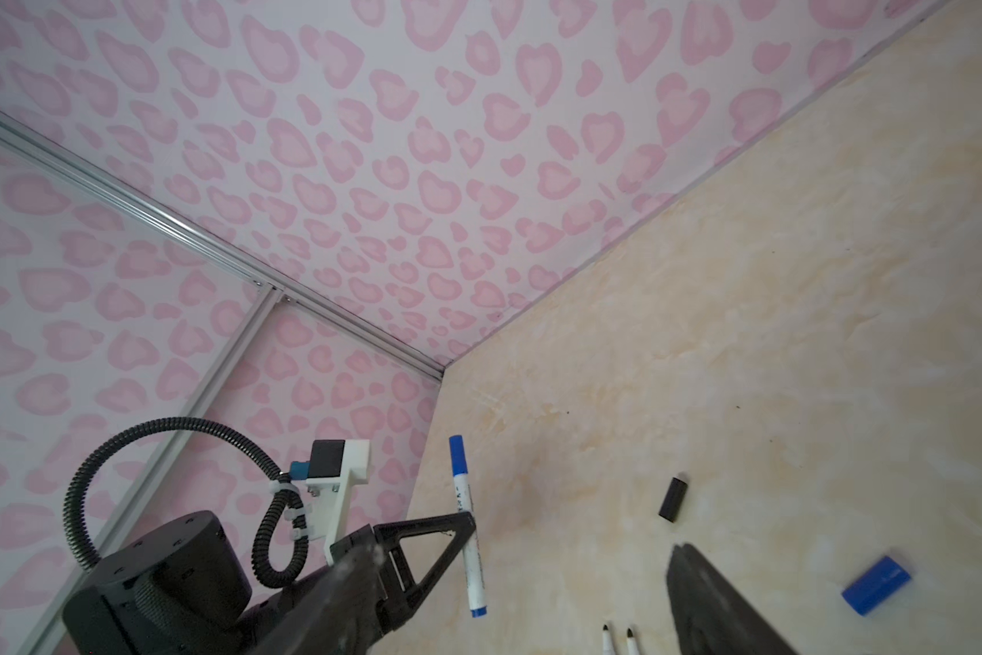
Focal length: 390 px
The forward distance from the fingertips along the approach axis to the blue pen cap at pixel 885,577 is 3in.
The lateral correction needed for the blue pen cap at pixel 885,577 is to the right.
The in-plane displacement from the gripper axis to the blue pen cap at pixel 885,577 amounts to 8in right and 5in down.
